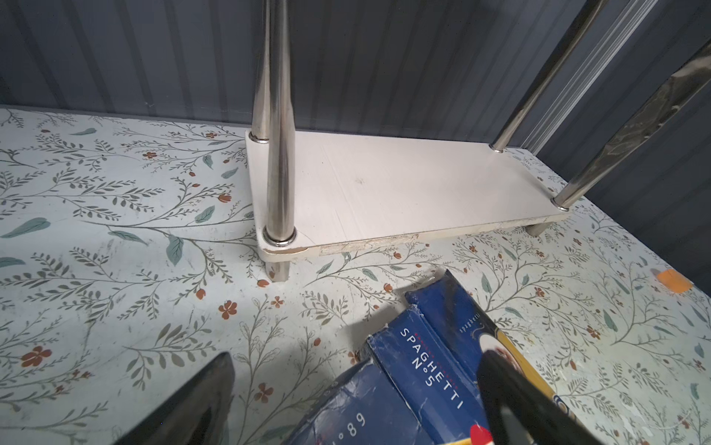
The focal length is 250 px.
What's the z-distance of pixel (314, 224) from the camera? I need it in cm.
About 25 cm.

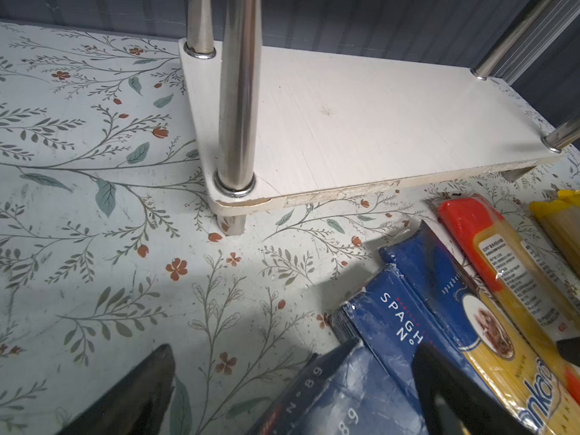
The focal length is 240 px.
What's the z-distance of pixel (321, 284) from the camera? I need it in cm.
About 23 cm.

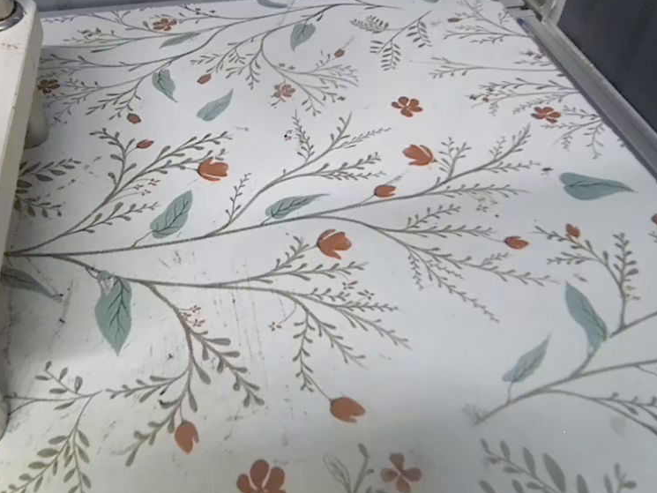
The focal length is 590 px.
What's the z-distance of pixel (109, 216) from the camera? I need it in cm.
About 27 cm.

